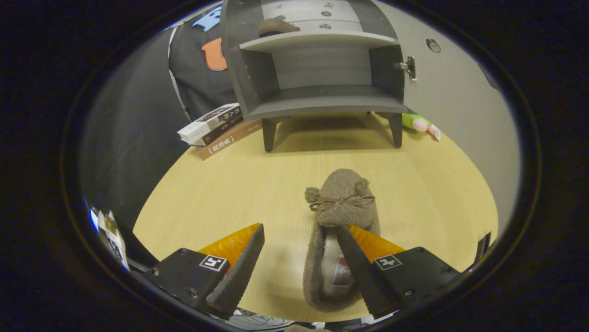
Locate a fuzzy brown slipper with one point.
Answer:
[340,203]

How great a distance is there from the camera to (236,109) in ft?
1.484

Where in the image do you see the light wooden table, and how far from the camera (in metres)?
(230, 193), 0.288 metres

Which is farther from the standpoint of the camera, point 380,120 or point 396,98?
point 380,120

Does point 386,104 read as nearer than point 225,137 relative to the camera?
Yes

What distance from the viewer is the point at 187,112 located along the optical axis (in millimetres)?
693

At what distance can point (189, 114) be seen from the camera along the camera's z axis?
0.708m

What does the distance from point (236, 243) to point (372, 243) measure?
0.113 metres

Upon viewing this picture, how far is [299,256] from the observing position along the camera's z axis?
173 mm

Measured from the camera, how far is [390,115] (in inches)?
11.84

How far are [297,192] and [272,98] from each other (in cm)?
30.3

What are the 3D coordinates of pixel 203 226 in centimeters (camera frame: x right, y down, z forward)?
(-18.9, 13.3, 22.5)

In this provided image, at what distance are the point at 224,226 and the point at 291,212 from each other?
0.129 meters

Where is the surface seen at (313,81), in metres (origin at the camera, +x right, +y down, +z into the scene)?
(0.051, -0.349, 0.440)

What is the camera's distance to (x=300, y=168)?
31.7 cm

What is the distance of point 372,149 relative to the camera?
0.331 metres

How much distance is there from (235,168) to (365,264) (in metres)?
0.364

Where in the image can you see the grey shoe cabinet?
(322, 97)

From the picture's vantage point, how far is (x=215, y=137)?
437mm
